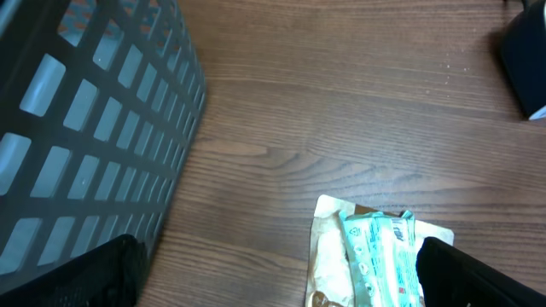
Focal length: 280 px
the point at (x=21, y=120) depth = 126 mm
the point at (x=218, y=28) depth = 394 mm
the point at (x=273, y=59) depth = 377 mm
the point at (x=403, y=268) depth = 271 mm
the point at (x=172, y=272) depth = 327 mm
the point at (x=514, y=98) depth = 339 mm
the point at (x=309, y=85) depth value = 364 mm
